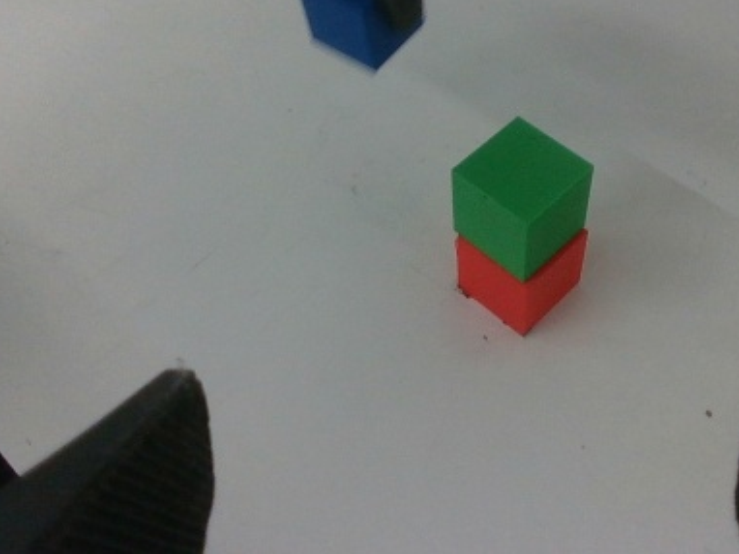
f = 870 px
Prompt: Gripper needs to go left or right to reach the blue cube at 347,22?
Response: left

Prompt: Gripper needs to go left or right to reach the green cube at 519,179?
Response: right

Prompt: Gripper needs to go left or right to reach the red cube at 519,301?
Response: right

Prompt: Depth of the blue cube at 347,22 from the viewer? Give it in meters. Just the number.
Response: 0.472

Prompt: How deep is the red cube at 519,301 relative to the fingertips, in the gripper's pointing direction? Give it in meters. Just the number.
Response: 0.316

